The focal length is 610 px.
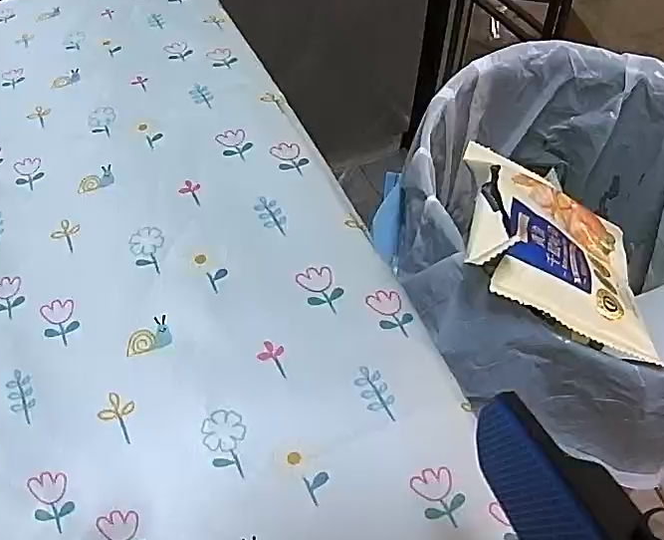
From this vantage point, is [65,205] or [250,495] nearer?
[250,495]

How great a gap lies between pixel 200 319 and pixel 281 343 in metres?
0.035

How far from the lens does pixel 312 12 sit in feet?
3.150

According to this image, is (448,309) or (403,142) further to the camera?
(403,142)

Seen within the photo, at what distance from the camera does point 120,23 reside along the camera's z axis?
0.378m

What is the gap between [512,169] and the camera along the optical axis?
11.92 inches

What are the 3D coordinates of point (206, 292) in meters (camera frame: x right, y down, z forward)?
(-0.052, 0.010, 0.253)

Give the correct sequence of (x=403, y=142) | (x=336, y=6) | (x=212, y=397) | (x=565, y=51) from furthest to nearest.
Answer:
(x=403, y=142) > (x=336, y=6) > (x=565, y=51) > (x=212, y=397)

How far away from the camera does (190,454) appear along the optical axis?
21.0cm

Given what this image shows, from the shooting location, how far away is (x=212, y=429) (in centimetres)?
21.7

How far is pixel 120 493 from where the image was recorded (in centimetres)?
19.9

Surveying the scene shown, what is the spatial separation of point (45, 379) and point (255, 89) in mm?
198

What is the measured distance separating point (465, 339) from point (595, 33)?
81.5cm

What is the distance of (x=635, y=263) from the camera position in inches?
17.66

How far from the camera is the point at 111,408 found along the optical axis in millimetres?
218

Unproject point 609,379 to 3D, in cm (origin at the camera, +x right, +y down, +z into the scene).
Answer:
(12.1, 4.8, 24.3)

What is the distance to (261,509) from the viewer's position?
20.0 cm

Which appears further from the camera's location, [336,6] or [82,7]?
[336,6]

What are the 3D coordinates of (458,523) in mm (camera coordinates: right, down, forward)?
(47, 89, 201)

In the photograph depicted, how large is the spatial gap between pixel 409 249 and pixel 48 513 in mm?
213

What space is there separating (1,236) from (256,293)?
12.9 centimetres

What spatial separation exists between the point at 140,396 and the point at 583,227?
23.4cm

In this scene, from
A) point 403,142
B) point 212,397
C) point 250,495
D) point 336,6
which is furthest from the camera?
point 403,142
